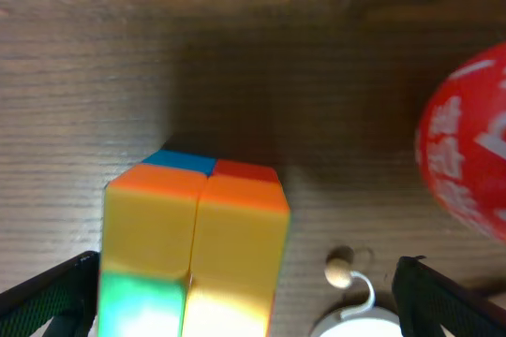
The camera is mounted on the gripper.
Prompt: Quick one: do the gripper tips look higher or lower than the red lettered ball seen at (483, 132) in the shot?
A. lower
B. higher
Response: A.

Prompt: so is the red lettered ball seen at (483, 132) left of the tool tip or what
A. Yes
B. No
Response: B.

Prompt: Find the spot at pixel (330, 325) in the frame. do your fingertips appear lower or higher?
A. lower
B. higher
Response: B.

